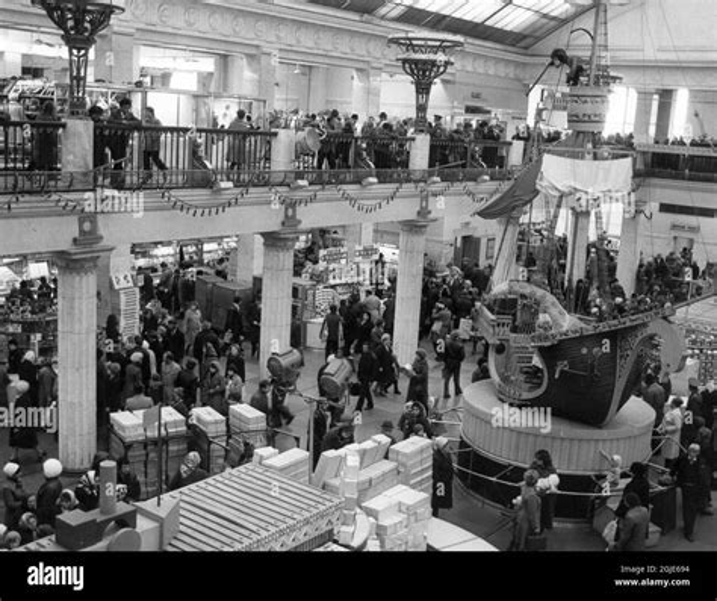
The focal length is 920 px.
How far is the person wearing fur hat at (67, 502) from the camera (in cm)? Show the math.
Opposite edges: (67, 488), (67, 511)
Actual span ~ 21.6 cm
Span in the image = 511 - 488 = 23 px
Distance from the camera = focal length * actual span / span in the image = 920 * 21.6 / 23 = 864.0 cm
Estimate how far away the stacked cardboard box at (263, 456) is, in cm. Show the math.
Opposite edges: (252, 463), (277, 449)
Actual span ~ 26.2 cm
Span in the image = sqrt((277 - 252)**2 + (463 - 449)**2) = 29 px
Distance from the camera = focal length * actual span / span in the image = 920 * 26.2 / 29 = 831.2 cm
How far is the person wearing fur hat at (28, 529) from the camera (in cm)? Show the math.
Opposite edges: (27, 511), (27, 543)
Actual span ~ 30.6 cm
Span in the image = 543 - 511 = 32 px
Distance from the camera = focal length * actual span / span in the image = 920 * 30.6 / 32 = 879.8 cm
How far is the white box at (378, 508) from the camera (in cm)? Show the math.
Opposite edges: (366, 513), (397, 501)
Actual span ~ 29.7 cm
Span in the image = sqrt((397 - 366)**2 + (513 - 501)**2) = 33 px
Distance from the camera = focal length * actual span / span in the image = 920 * 29.7 / 33 = 828.0 cm
